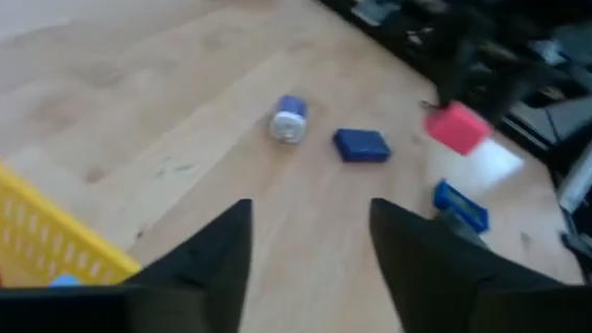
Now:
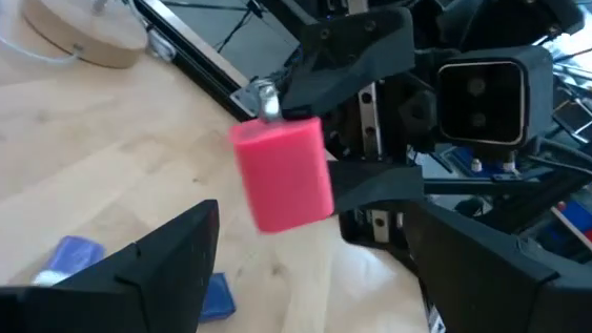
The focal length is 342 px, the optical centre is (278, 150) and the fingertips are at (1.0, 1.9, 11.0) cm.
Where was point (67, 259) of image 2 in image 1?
[290, 106]
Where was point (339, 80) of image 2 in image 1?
out of view
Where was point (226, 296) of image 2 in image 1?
[383, 145]
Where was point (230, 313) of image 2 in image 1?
[387, 157]
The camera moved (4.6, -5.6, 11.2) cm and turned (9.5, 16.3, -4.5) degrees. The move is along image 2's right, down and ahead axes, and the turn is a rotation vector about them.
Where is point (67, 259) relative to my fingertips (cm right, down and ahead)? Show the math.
In image 1: (290, 106)
Lens distortion: small
Corrected for the turn = (290, 106) rotated by (-9.5, -16.3, 4.5) degrees = (192, 160)
Shift in x = 192 - 67 = 125 px
Pixels from centre = 192 - 278 = -86 px
Depth = (focal length * move right - pixels from centre * move ahead) / shift = (342 * 4.6 - (-86) * 11.2) / 125 = (1573.2 - (-963.2)) / 125 = 2536.4 / 125 = 20.3 cm
Right of the camera ≈ -12.7 cm
Down from the camera ≈ 6.6 cm
From the fingertips = (right, down, depth) - fingertips = (-12.7, 6.6, 20.3) - (1.0, 1.9, 11.0) = (-13.7, 4.7, 9.3) cm
Between the fingers? no
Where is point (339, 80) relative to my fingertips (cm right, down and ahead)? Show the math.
In image 1: out of view, so can't triangulate
Depth ≈ 14.3 cm
Right of the camera = (x - centre x) * depth / focal length = (339 - 278) * 14.3 / 342 = 2.6 cm
Down from the camera = (y - centre y) * depth / focal length = (80 - 150) * 14.3 / 342 = -2.9 cm
From the fingertips = (right, down, depth) - fingertips = (2.6, -2.9, 14.3) - (1.0, 1.9, 11.0) = (1.6, -4.8, 3.3) cm
Between the fingers? no
